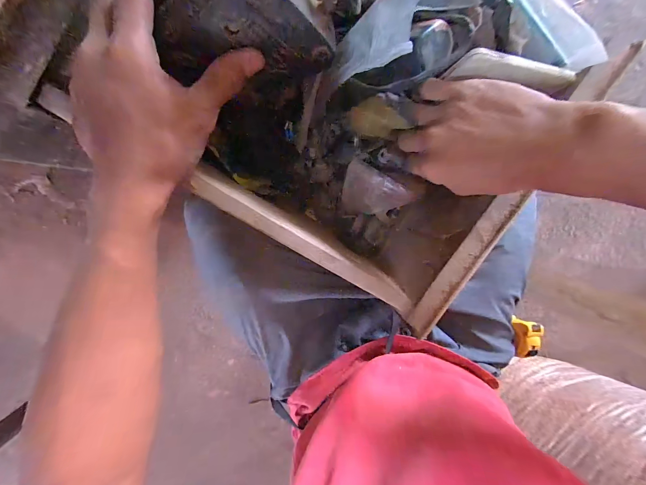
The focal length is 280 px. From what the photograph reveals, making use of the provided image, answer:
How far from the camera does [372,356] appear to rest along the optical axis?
39.4 cm

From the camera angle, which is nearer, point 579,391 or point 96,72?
point 96,72

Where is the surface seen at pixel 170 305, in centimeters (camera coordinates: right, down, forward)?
(-39.4, 16.3, 71.9)

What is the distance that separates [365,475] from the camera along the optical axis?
250mm

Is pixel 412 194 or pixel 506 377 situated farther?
pixel 506 377

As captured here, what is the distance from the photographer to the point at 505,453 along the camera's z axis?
235 millimetres

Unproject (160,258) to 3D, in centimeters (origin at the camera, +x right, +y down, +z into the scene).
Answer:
(-40.4, 4.0, 69.1)

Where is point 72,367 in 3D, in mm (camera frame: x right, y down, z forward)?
(-167, 83, 185)

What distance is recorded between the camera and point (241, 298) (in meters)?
0.39

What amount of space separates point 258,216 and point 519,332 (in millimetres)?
440

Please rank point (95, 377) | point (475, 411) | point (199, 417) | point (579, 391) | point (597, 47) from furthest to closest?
point (199, 417) > point (579, 391) > point (475, 411) > point (597, 47) > point (95, 377)

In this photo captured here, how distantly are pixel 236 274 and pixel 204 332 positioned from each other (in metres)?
0.47

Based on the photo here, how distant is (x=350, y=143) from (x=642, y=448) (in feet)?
2.31

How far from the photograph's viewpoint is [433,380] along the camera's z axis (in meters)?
0.36

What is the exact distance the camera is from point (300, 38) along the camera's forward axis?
204 mm

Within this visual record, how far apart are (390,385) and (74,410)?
31.2cm

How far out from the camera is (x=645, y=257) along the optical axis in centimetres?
73.5

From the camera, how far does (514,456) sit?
0.23 metres

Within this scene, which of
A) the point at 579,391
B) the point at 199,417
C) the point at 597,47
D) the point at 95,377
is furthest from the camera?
the point at 199,417

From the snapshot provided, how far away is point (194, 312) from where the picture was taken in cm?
73.5

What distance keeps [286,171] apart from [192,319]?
569mm

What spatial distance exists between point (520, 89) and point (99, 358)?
34.8cm

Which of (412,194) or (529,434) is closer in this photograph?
(412,194)
